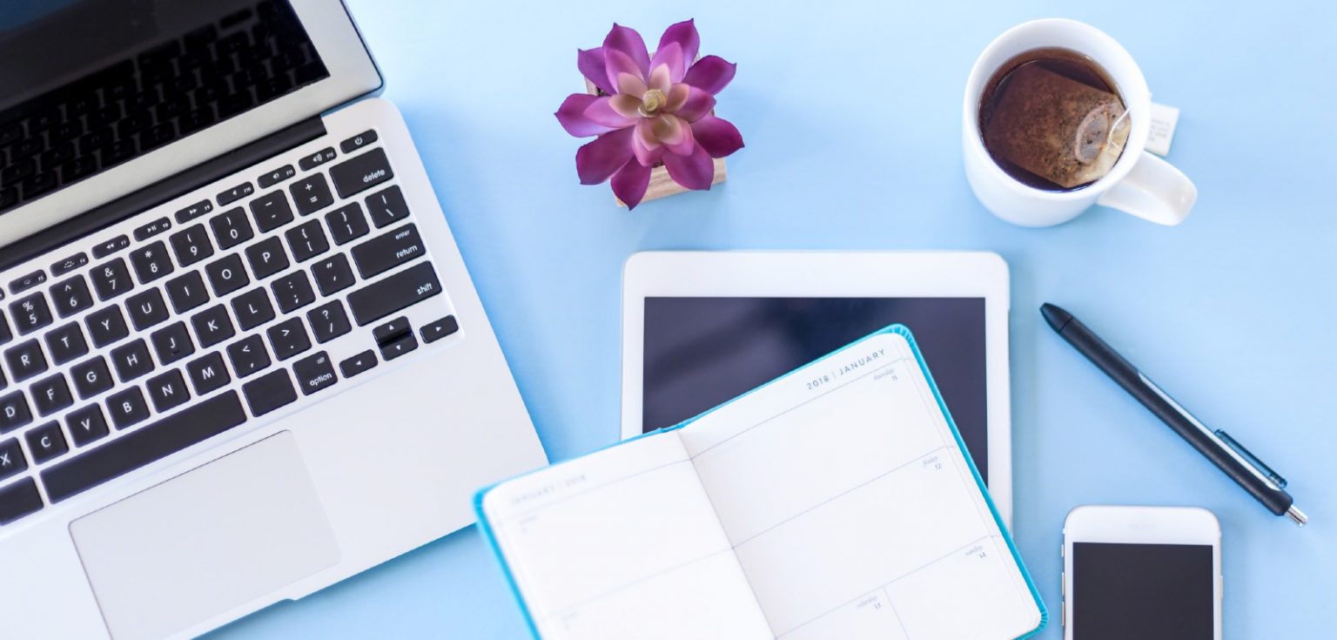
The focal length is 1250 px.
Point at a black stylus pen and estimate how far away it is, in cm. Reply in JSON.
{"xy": [1179, 417], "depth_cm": 54.5}
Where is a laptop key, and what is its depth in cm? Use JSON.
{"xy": [144, 445], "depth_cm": 55.2}
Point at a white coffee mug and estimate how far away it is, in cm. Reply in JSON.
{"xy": [1111, 190], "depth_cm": 51.4}
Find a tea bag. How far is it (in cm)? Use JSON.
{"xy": [1057, 126], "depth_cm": 53.0}
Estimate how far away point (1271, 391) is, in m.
0.555
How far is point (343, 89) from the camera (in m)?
0.565
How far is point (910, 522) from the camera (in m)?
0.522
